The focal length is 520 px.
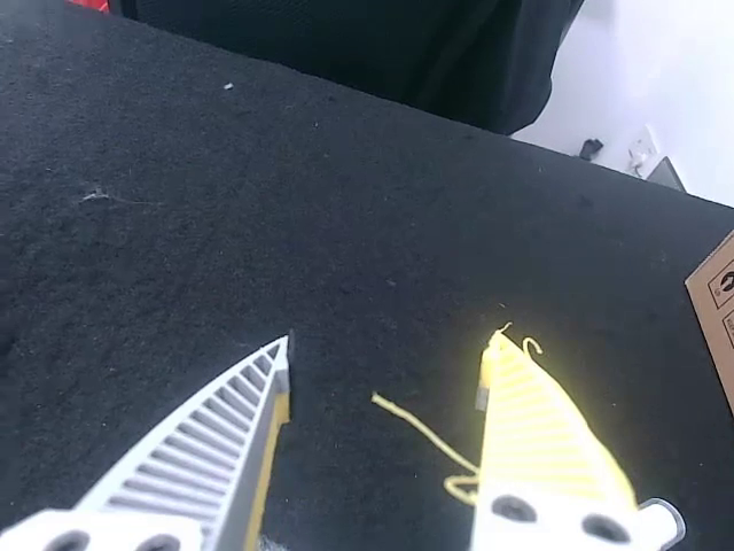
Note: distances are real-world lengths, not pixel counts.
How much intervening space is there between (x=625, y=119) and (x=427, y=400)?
191.2 centimetres

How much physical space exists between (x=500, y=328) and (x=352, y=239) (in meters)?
0.105

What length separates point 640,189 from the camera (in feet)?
1.515

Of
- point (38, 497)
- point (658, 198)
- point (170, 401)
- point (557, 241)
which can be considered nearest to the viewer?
point (38, 497)

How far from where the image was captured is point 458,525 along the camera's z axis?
211 mm

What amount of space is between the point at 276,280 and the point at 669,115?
1.663 metres

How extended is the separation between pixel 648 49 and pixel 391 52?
1409 millimetres

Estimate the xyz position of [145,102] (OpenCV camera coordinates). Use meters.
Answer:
(-0.155, -0.123, 0.392)

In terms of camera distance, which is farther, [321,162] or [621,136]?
[621,136]

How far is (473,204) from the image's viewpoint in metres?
0.389

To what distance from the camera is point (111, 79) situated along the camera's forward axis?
405mm

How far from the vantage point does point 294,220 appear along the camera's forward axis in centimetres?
33.1

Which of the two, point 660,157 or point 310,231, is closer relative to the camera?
point 310,231

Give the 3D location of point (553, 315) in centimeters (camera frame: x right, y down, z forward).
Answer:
(12.3, 2.9, 32.1)

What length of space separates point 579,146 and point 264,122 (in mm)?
1838

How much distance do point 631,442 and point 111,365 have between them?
254mm

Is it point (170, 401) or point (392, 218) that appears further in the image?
point (392, 218)

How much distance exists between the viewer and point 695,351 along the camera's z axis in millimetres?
329

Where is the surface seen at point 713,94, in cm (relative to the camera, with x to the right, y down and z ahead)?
(93.3, -44.8, 134.8)

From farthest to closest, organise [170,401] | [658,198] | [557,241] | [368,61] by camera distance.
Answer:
[368,61], [658,198], [557,241], [170,401]

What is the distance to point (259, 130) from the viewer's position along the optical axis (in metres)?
0.399

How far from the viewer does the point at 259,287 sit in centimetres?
28.5

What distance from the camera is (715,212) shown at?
18.21 inches
